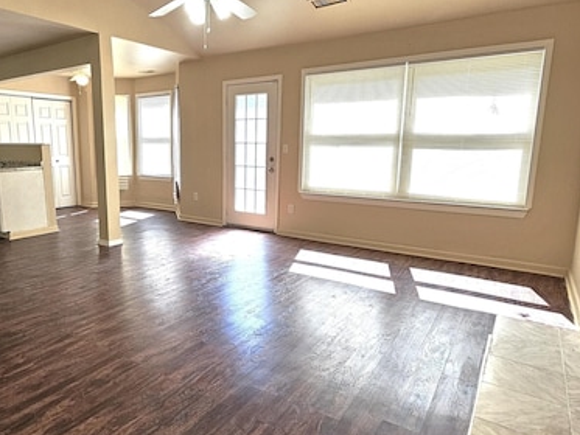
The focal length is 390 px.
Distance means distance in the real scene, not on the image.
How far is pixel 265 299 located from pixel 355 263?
1429mm

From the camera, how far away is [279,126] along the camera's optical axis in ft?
17.3

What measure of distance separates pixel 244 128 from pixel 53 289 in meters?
3.37

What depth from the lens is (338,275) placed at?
156 inches

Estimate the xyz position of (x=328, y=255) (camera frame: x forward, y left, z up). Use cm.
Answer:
(463, -39, -43)

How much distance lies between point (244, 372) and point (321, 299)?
4.07 feet

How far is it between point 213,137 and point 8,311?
147 inches

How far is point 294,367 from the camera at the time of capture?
2322mm

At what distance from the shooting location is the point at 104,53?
160 inches

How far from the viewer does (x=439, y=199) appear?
4.64 meters

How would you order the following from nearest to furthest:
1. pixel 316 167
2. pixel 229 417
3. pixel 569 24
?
pixel 229 417 → pixel 569 24 → pixel 316 167

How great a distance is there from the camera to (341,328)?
2.85m

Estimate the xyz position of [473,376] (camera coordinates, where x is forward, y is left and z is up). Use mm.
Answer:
(2400, -965, -869)

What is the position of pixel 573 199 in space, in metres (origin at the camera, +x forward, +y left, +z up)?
(4.14, -2.52, 0.18)

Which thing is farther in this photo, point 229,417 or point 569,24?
point 569,24

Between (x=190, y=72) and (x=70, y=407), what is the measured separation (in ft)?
16.6

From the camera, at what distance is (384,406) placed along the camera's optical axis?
81.2 inches

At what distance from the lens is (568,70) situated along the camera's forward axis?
3.98m

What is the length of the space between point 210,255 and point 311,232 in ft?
5.04

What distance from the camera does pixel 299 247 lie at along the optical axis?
16.2ft

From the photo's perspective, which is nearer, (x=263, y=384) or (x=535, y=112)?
(x=263, y=384)

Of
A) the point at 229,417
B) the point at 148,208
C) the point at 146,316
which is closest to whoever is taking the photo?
the point at 229,417

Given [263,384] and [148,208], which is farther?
[148,208]
